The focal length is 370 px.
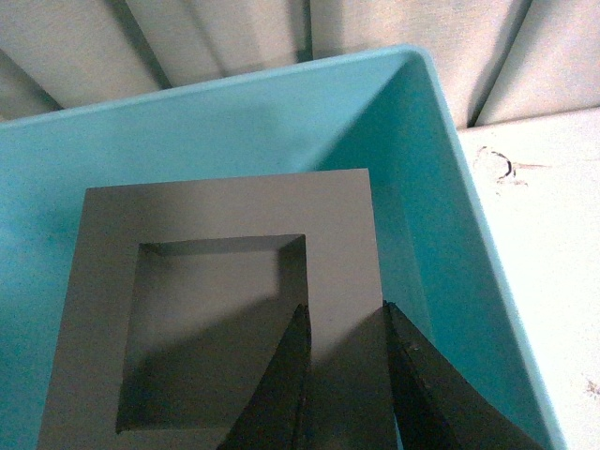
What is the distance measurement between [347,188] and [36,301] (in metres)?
0.28

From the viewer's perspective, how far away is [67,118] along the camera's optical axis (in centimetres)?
19.7

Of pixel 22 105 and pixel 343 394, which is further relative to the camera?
pixel 22 105

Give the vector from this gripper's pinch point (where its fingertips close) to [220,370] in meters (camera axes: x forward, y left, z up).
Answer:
(0.002, 0.030, -0.016)

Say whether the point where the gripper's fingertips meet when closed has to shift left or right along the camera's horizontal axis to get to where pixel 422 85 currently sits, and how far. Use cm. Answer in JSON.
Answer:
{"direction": "right", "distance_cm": 4.8}

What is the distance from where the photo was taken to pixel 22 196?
24.8 cm

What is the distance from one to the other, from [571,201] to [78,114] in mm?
297

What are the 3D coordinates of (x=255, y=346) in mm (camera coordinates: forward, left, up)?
(104, 13, -32)

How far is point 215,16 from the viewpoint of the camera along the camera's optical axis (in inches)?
6.90

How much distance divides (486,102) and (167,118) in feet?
0.72

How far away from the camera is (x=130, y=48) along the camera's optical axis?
0.20 metres

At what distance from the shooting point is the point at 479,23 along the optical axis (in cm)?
20.4

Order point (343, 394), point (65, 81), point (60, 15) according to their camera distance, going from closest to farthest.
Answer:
point (343, 394) < point (60, 15) < point (65, 81)

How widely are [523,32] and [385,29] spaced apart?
8.5 cm

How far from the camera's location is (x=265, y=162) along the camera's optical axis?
23.1 centimetres

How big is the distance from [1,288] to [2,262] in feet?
0.06

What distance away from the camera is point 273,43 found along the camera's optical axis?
0.638 ft

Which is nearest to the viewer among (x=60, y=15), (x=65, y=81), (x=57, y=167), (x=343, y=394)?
(x=343, y=394)

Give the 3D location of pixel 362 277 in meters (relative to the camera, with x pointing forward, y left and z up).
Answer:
(0.095, -0.016, -0.012)

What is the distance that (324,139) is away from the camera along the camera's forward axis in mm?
218

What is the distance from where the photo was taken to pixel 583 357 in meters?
0.20

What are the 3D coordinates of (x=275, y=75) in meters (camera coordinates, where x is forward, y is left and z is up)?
(0.182, 0.012, 0.075)

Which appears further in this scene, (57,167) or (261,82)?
(57,167)

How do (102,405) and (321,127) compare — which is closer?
(102,405)

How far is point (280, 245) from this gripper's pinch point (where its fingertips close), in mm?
24

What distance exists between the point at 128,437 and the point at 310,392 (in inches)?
1.74

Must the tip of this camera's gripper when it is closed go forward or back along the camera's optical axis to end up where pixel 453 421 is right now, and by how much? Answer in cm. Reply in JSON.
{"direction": "back", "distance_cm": 3.9}
